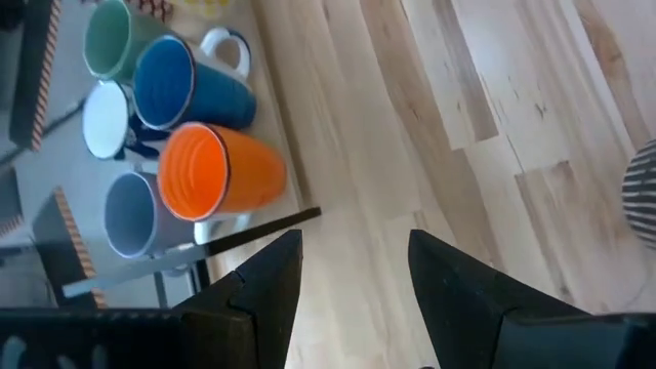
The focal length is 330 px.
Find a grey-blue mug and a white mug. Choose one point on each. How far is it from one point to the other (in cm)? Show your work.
Grey-blue mug: pixel (133, 213), depth ≈ 35.8 cm
White mug: pixel (106, 121), depth ≈ 33.3 cm
Offset in the image plane ≈ 9.6 cm
Depth offset = 35.8 − 33.3 = 2.5 cm
Distance = √(offset in the image plane² + depth offset²) = √(9.6² + 2.5²) = 9.9 cm
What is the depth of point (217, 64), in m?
0.32
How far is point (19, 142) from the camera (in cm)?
213.6
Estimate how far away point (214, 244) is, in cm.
23.9
